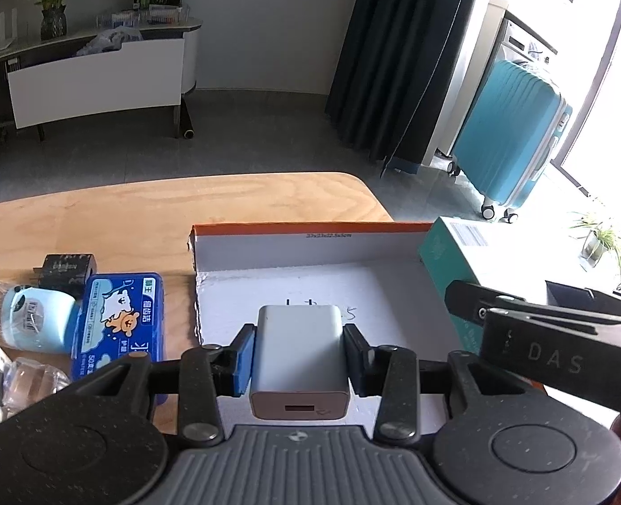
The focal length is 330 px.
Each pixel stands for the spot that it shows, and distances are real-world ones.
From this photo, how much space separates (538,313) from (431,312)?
184mm

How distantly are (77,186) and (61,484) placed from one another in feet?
3.543

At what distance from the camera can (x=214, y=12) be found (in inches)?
42.28

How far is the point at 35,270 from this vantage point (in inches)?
8.09

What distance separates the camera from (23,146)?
0.925m

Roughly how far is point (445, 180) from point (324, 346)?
140.3 cm

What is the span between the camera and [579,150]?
70.29 inches

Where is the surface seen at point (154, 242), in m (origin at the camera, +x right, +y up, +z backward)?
(-0.139, 0.010, -0.275)

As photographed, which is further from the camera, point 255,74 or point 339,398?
point 255,74

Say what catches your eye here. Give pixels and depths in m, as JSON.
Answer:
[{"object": "open box", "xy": [315, 290], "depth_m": 0.271}, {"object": "blue tin", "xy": [121, 322], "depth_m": 0.181}, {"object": "white charger", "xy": [300, 362], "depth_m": 0.124}, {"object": "table", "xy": [159, 214], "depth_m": 0.301}]

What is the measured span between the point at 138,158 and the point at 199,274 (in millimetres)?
948

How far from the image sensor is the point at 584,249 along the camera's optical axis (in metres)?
1.281

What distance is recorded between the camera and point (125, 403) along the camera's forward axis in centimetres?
6.4

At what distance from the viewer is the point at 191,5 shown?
1013 mm

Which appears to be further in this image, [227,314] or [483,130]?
[483,130]

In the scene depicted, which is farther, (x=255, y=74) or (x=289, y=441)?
(x=255, y=74)

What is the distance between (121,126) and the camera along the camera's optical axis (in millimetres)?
1111

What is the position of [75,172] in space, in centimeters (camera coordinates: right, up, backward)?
(-77.1, 26.8, -88.1)
